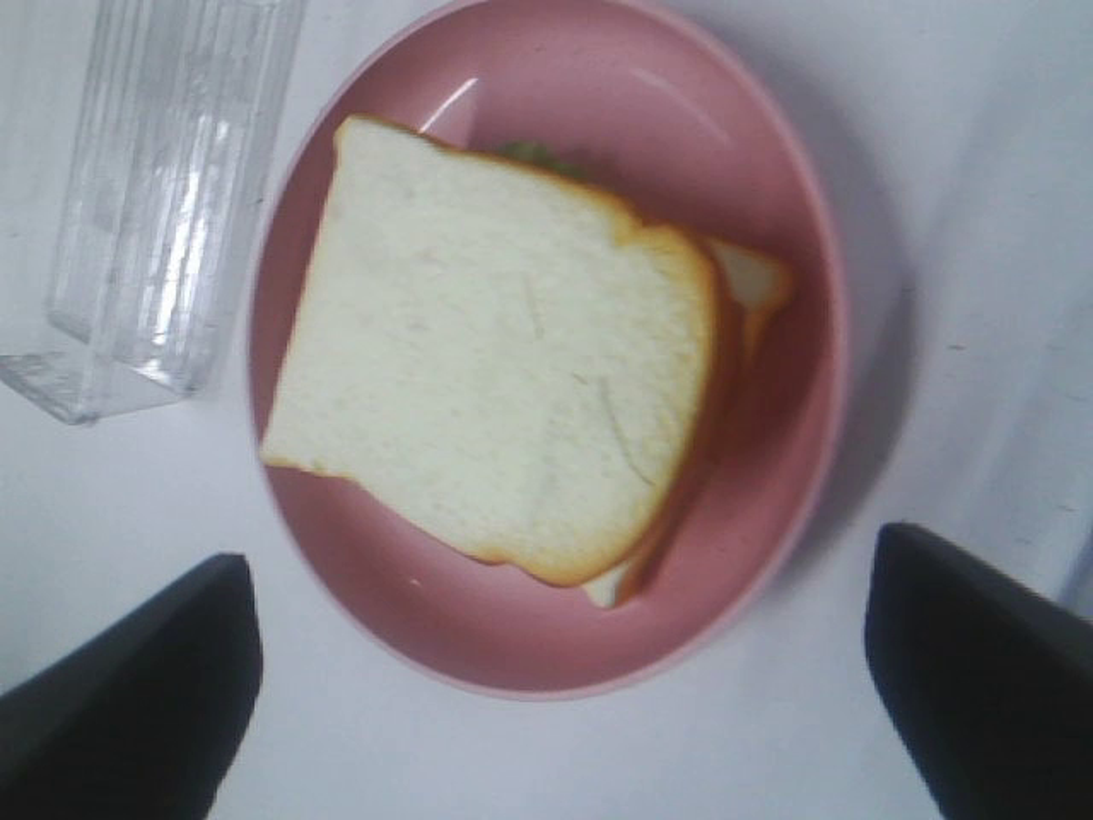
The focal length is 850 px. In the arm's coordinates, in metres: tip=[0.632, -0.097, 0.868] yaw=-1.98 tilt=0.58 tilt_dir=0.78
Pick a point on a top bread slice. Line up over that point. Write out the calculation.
Top bread slice: pixel (506, 354)
Going straight down, the gripper lands at: (784, 430)
Offset right in the picture ≈ -0.064 m
Offset up in the picture ≈ 0.020 m
Picture right, in the arm's axes = (cos(yaw), sin(yaw)) = (cos(-1.98), sin(-1.98)) = (-0.398, -0.917)
Picture up, in the arm's axes = (-sin(yaw), cos(yaw)) = (0.917, -0.398)
Move = offset right × picture right + offset up × picture up = -0.064 × (-0.398, -0.917) + 0.020 × (0.917, -0.398) = (0.044, 0.051) m
Target = tip + move = (0.632, -0.097) + (0.044, 0.051) = (0.676, -0.046) m
Length of the move = √(0.044² + 0.051²) = 0.067 m
Lined up already (within 0.02 m)? 0.067 ≥ 0.02, so no
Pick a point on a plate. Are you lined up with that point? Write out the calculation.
Plate: pixel (624, 86)
Going straight down, the gripper lands at: (784, 430)
Offset right in the picture ≈ -0.054 m
Offset up in the picture ≈ 0.094 m
Picture right, in the arm's axes = (cos(yaw), sin(yaw)) = (cos(-1.98), sin(-1.98)) = (-0.398, -0.917)
Picture up, in the arm's axes = (-sin(yaw), cos(yaw)) = (0.917, -0.398)
Move = offset right × picture right + offset up × picture up = -0.054 × (-0.398, -0.917) + 0.094 × (0.917, -0.398) = (0.108, 0.012) m
Target = tip + move = (0.632, -0.097) + (0.108, 0.012) = (0.740, -0.085) m
Length of the move = √(0.108² + 0.012²) = 0.109 m
Lined up (within 0.02 m)? 0.109 ≥ 0.02, so no
